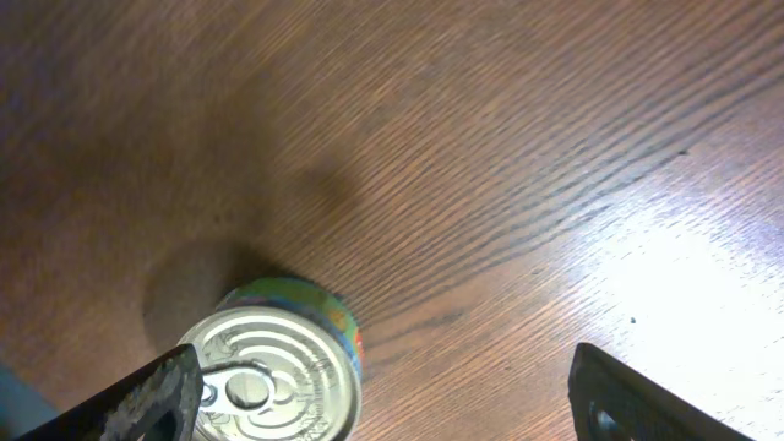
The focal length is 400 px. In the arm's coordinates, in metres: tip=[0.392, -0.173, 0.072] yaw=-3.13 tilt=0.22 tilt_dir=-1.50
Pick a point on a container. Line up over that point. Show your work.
Container: pixel (278, 341)
Where the gripper would land: (391, 260)
Gap right in the image: about -0.042 m
Gap up in the image: about -0.023 m
Image right, in the arm's axes = (cos(yaw), sin(yaw)) = (cos(-3.13), sin(-3.13)) = (-1.000, -0.012)
Image up, in the arm's axes = (-sin(yaw), cos(yaw)) = (0.012, -1.000)
Move = gap right * image right + gap up * image up = -0.042 * (-1.000, -0.012) + (-0.023) * (0.012, -1.000) = (0.042, 0.024) m
New position = tip + move = (0.392, -0.173) + (0.042, 0.024) = (0.434, -0.149) m
Length of the move = sqrt(0.042^2 + 0.024^2) = 0.048 m
Lined up to begin with (within 0.02 m)? 0.048 >= 0.02, so no
